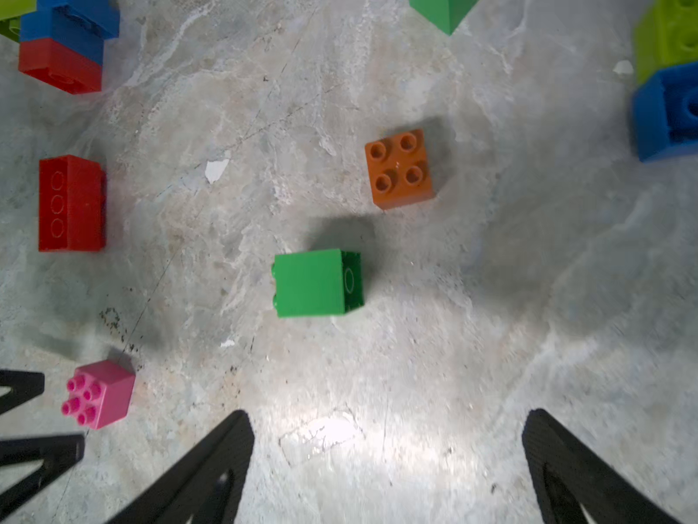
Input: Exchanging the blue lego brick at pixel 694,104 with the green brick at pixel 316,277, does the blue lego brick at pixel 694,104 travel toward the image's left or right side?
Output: Left
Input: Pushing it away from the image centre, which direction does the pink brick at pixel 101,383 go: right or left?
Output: Left
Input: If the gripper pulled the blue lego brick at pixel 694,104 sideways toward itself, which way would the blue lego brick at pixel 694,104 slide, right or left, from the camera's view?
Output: Left
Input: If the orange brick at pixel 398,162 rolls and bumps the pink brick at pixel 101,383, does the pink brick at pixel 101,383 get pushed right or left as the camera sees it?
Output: Left
